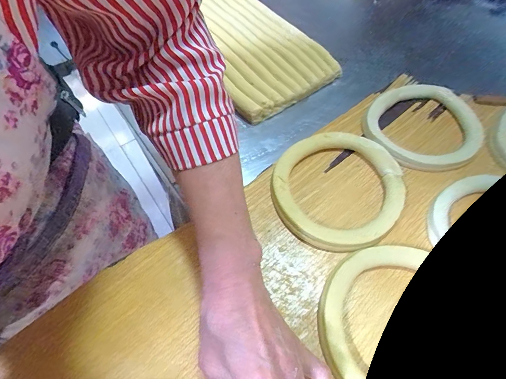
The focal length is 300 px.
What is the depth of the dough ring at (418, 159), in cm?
40.4
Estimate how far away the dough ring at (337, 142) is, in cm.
36.0
